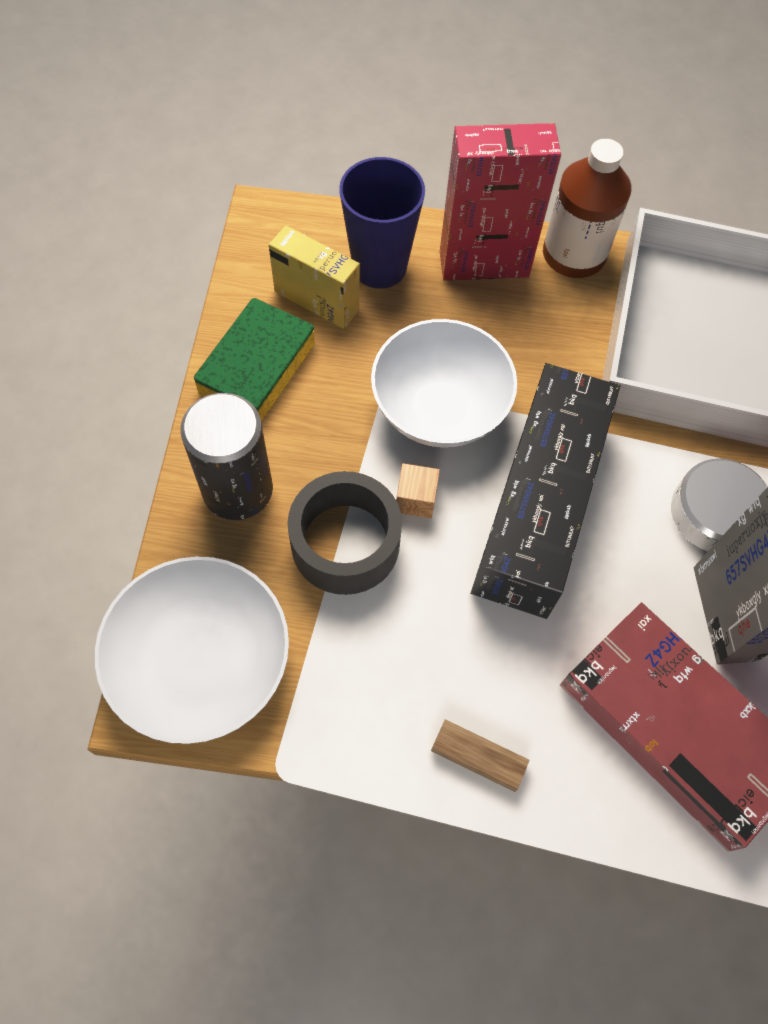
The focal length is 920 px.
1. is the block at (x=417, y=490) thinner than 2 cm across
No
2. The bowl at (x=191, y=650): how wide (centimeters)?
15.9 cm
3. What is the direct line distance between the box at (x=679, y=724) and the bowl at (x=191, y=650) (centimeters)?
Looks like 41.1 cm.
